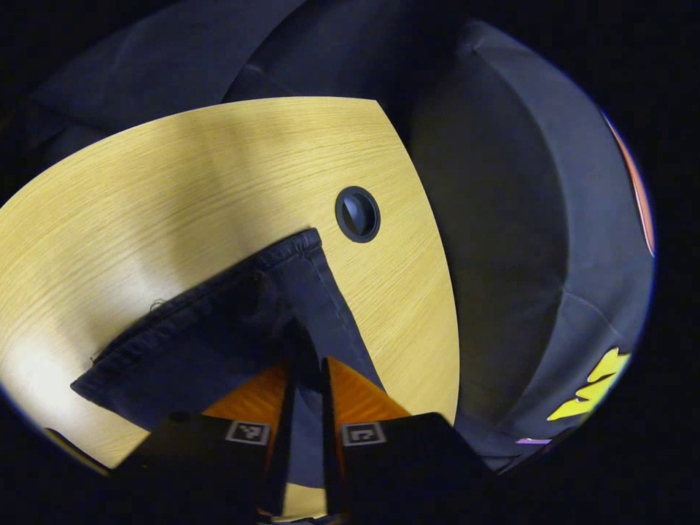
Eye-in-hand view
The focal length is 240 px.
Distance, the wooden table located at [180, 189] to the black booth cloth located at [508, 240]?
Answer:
Approx. 0.315 m.
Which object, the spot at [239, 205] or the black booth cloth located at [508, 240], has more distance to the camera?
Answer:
The black booth cloth located at [508, 240].
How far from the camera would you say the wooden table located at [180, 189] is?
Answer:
Approx. 0.101 m.
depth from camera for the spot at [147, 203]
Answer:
Approx. 0.088 m.
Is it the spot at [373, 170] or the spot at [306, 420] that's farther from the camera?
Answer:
The spot at [373, 170].
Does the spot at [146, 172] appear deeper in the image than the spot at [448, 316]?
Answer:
No.
